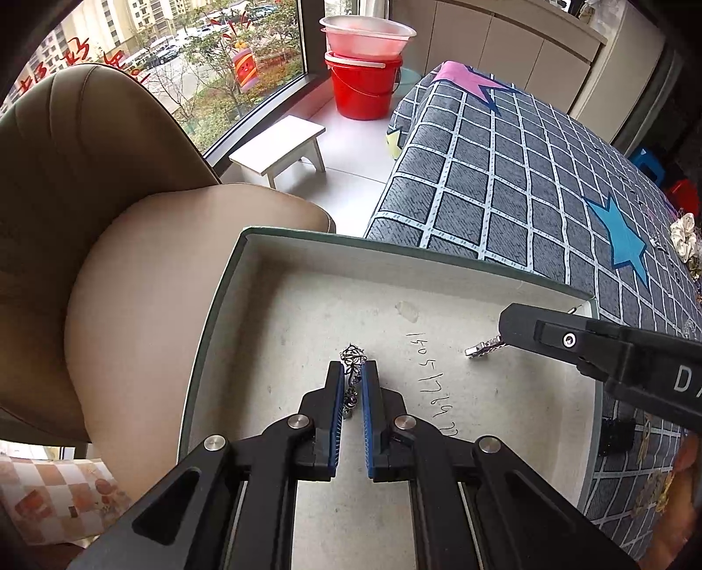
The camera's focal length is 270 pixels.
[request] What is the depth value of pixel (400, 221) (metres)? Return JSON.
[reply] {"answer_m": 0.170}
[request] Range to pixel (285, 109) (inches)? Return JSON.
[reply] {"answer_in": 35.2}
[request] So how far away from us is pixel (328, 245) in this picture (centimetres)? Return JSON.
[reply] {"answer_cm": 13.1}
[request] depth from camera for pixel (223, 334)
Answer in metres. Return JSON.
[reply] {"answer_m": 0.116}
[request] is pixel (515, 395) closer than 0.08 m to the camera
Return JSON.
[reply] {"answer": false}
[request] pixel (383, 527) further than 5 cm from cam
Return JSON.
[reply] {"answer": true}
